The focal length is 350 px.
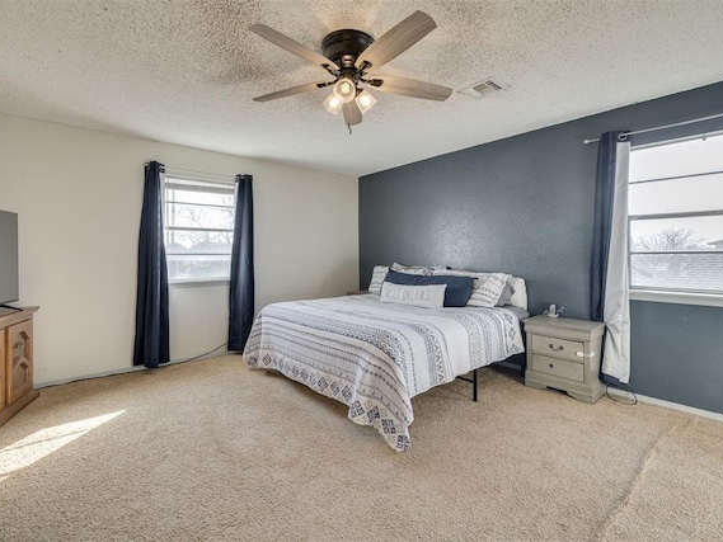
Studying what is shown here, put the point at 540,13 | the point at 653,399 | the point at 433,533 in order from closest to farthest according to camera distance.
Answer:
1. the point at 433,533
2. the point at 540,13
3. the point at 653,399

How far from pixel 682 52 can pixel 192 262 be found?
440 centimetres

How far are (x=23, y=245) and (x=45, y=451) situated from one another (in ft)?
6.19

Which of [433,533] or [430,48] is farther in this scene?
[430,48]

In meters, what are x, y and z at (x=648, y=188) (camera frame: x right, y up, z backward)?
(2.32, 0.67, -2.88)

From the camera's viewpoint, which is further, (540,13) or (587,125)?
(587,125)

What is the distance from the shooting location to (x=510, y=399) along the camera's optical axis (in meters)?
2.87

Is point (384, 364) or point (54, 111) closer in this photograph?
point (384, 364)

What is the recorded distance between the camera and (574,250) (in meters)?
3.20

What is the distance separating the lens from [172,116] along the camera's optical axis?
2921mm

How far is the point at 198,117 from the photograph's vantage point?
2955 millimetres

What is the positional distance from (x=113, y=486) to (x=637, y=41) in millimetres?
3697

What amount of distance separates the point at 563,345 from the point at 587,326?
24 centimetres

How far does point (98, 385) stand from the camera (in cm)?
310

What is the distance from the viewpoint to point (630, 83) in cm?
251

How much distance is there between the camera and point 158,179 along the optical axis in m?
3.51

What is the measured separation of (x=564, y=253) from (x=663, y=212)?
745mm

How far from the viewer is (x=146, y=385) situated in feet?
10.2

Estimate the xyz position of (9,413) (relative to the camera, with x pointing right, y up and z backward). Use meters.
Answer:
(-2.48, -1.00, -2.40)

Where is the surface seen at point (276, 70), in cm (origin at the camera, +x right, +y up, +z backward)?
(-55, 129, -223)

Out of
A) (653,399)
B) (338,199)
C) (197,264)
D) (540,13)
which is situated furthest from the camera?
(338,199)

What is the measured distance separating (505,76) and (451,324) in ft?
5.77

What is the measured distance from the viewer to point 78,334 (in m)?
3.21
